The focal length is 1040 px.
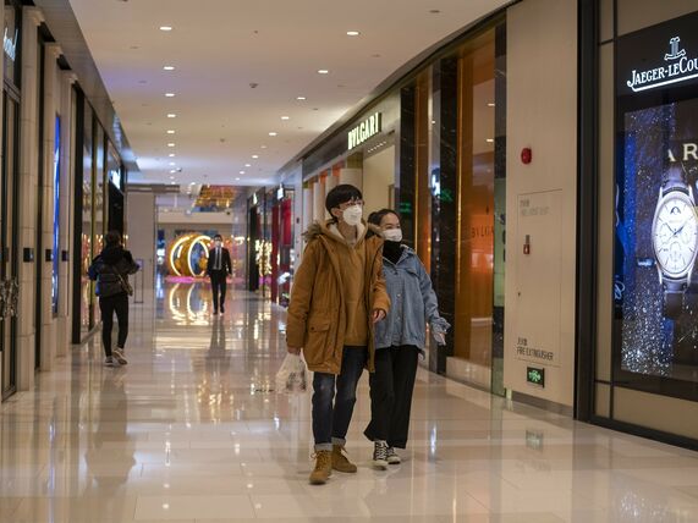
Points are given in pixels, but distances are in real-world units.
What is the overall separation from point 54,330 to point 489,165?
5.42 metres

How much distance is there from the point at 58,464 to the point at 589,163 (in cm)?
456

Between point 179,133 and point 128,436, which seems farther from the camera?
point 179,133

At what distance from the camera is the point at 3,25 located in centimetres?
773

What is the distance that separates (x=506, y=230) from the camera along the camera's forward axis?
9.52 metres

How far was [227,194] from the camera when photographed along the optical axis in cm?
4641

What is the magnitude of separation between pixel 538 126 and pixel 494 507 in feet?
14.9

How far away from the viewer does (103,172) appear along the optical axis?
1889cm

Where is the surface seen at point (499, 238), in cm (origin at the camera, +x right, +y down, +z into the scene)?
(143, -22, 993)

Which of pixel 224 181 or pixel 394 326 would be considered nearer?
pixel 394 326

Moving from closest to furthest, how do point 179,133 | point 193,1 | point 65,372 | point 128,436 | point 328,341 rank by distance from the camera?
1. point 328,341
2. point 128,436
3. point 193,1
4. point 65,372
5. point 179,133

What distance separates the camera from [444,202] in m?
11.8

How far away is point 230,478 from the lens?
573 cm

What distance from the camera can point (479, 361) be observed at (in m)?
10.8

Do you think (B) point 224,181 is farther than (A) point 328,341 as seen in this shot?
Yes

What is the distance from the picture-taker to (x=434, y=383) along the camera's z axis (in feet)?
35.6

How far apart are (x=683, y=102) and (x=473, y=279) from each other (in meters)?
4.42

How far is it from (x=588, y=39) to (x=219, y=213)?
192 ft

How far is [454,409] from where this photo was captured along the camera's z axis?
873 centimetres

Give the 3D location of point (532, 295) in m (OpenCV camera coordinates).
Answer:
(1.58, 0.29, 9.00)

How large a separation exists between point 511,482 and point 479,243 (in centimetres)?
553

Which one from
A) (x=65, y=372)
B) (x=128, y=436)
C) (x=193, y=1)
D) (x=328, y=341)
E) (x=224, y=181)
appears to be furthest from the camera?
(x=224, y=181)

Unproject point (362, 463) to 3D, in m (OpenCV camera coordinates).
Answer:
(0.08, 1.21, 6.25)
